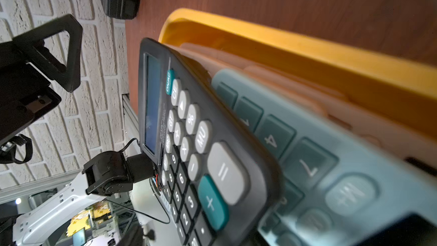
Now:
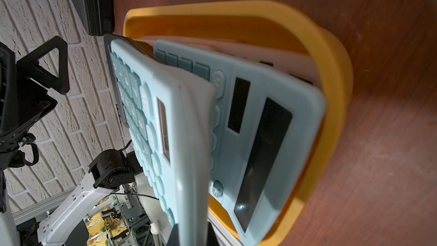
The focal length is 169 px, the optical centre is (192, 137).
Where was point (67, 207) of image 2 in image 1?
[52, 208]
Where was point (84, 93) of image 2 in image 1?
[88, 76]
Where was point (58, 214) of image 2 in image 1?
[41, 213]
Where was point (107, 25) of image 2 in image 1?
[129, 8]
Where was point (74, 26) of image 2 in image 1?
[90, 0]
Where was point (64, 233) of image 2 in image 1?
[44, 235]
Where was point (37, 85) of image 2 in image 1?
[37, 73]
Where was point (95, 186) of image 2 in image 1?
[87, 192]
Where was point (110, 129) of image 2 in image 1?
[111, 119]
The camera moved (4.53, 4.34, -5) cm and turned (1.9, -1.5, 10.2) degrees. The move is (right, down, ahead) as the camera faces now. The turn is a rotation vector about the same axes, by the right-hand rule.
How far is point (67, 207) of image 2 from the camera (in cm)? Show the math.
Same point in image 1: (52, 208)
Lens distortion: small, but non-square pixels can throw off triangulation
Depth by eye ≈ 42.4 cm
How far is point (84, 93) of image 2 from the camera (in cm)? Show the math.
Same point in image 1: (88, 76)
Lens distortion: small
Corrected for the turn = (88, 76) rotated by (-1.9, 1.5, -10.2) degrees = (87, 102)
Disparity in y = 102 - 93 = 9 px, too small to triangulate
Depth by eye ≈ 59.9 cm
